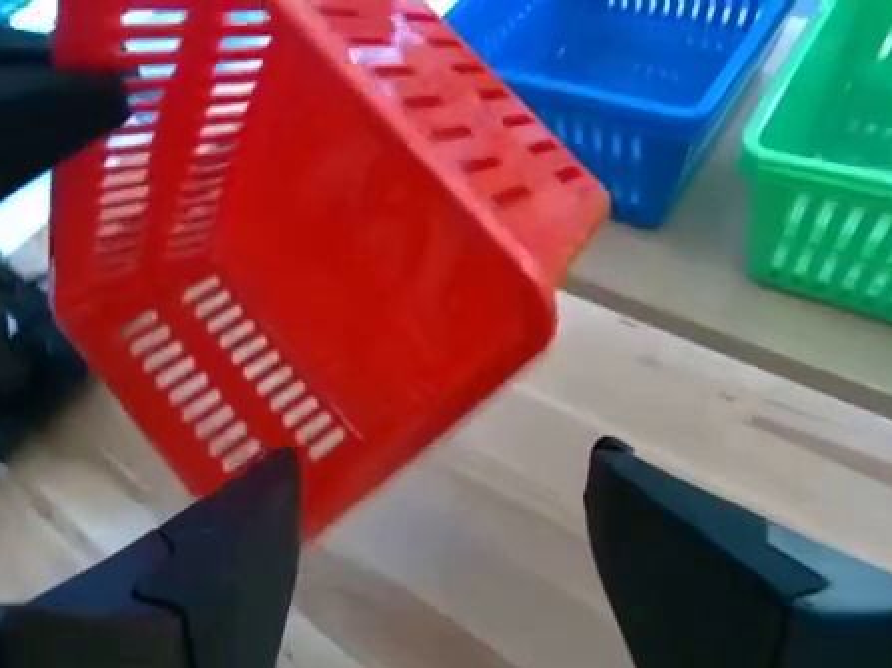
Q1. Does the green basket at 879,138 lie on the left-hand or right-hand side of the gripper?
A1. right

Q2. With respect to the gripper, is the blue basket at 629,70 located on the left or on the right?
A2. right

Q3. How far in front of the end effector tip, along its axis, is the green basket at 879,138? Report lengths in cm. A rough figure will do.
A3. around 18cm

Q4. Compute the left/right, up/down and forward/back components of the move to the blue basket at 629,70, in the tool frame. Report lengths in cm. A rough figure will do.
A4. 11cm right; 8cm up; 27cm forward

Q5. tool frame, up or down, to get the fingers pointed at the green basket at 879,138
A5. up

